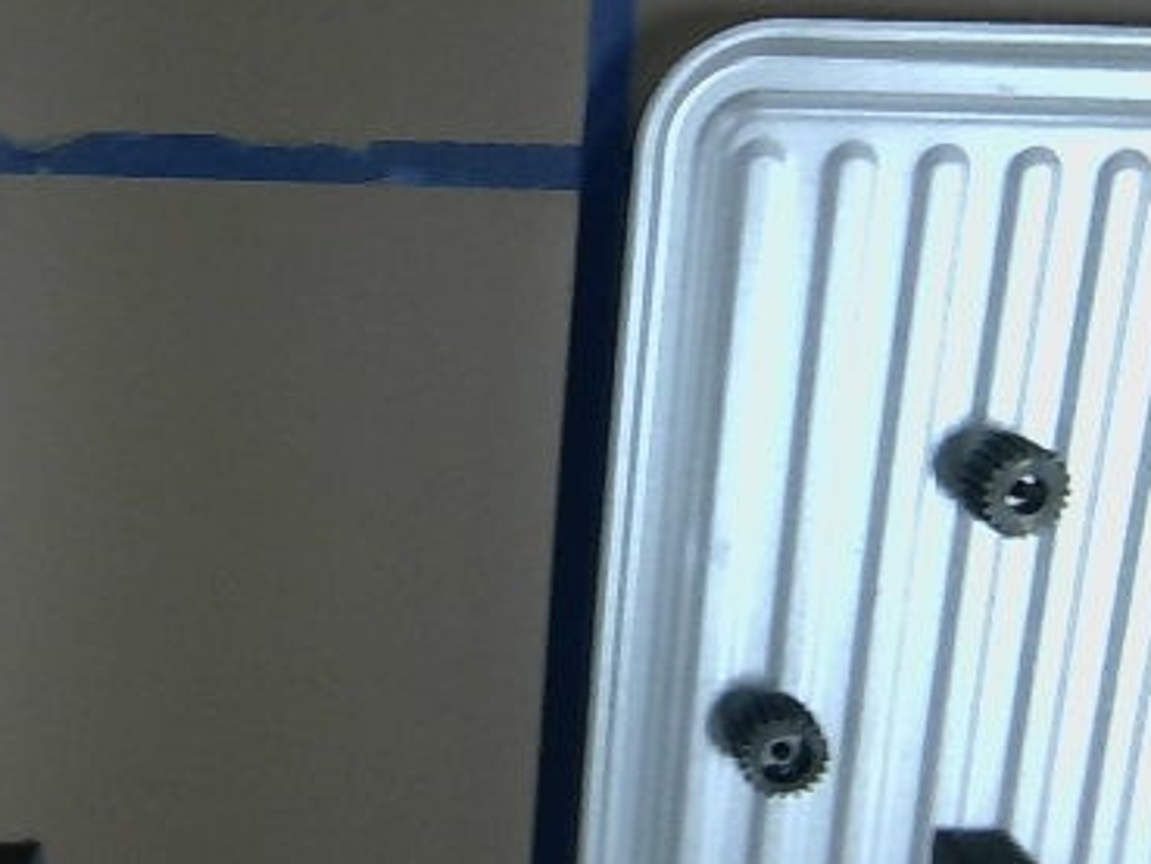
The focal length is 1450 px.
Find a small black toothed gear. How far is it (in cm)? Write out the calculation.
Location: (1012, 485)
Edges: (991, 525), (1032, 444)
Apparent span = √((1032 - 991)² + (525 - 444)²) = 91 px
Real span ≈ 2.1 cm
Distance from the camera = focal length × real span / apparent span = 1450 × 2.1 / 91 = 33.5 cm
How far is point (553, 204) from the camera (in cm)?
32.8
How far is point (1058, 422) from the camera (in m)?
0.34
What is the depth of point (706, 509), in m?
0.34
